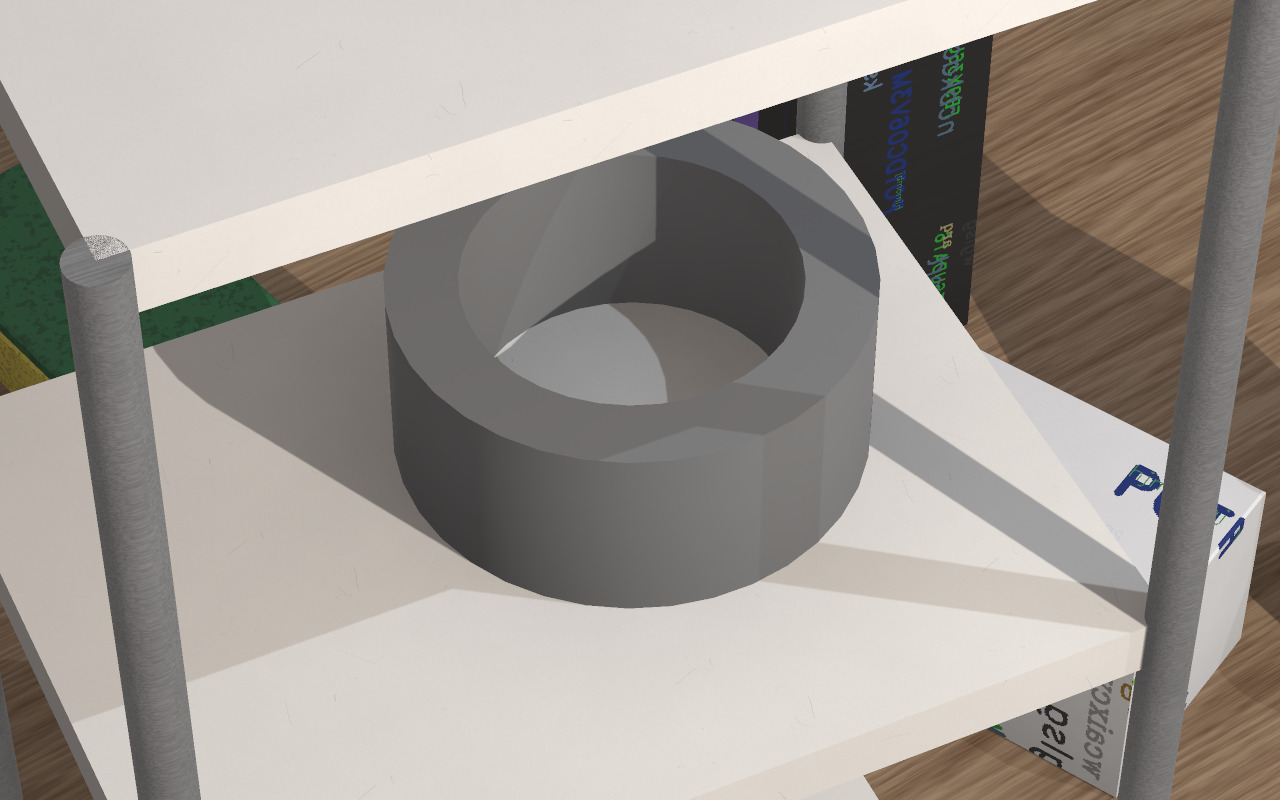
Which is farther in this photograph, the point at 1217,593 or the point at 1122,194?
the point at 1122,194

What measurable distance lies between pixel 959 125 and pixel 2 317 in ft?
0.95

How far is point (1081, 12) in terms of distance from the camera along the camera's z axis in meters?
1.36

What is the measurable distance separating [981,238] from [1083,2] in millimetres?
551

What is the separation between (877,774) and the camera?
114.9 cm

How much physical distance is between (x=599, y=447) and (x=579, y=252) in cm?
9.1

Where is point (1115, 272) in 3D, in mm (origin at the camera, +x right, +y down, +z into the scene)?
(148, -40, 1280)

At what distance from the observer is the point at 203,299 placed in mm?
1225

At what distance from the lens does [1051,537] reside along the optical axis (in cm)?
91.2

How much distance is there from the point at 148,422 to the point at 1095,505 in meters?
0.47

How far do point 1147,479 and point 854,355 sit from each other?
271 millimetres

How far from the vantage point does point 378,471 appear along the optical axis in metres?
0.92

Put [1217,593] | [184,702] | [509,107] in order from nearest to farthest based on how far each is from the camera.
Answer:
1. [509,107]
2. [184,702]
3. [1217,593]

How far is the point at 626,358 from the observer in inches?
37.32

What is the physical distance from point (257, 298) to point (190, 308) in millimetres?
20

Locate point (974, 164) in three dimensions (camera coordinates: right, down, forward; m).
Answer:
(0.098, -0.069, 1.211)

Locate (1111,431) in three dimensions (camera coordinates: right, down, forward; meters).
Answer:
(0.132, 0.009, 1.147)

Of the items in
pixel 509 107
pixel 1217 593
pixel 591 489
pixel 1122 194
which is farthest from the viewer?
pixel 1122 194

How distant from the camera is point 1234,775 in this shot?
114.9cm

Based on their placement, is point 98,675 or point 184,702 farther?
point 98,675

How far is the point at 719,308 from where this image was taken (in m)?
0.95

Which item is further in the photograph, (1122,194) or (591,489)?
(1122,194)

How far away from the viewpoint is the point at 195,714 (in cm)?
87.8
